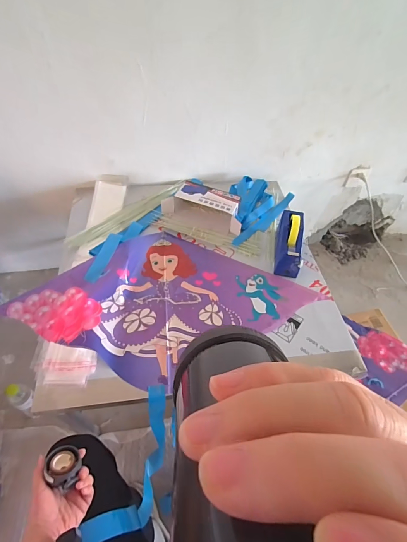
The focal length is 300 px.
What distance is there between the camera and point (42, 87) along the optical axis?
0.903 metres

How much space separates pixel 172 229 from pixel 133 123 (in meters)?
0.364

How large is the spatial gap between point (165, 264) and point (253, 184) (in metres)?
0.495

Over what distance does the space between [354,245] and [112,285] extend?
1.308m

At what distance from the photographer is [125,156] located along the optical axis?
3.448ft

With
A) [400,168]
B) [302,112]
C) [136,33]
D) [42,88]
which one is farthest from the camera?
[400,168]

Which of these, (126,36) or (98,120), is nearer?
(126,36)

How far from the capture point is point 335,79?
37.84 inches

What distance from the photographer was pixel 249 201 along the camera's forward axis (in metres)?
1.095

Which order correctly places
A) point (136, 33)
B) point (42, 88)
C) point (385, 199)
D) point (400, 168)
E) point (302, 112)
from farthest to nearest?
point (385, 199)
point (400, 168)
point (302, 112)
point (42, 88)
point (136, 33)

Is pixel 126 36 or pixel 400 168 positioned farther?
pixel 400 168

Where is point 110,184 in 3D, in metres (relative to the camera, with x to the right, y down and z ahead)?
(-0.341, -0.319, 1.107)

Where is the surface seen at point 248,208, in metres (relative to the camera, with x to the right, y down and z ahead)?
(0.161, -0.222, 1.076)

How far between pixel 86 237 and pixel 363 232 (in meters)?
1.394

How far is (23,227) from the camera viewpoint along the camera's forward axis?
1216 millimetres

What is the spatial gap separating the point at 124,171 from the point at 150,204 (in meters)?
0.166

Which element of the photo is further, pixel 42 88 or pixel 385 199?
pixel 385 199

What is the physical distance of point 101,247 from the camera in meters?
0.888

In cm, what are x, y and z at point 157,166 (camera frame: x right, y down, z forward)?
(-17.0, -38.1, 110.2)

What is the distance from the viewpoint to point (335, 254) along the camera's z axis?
156.4cm

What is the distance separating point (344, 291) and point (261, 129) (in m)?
0.825

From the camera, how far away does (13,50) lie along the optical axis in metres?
0.839

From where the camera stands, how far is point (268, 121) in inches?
41.28
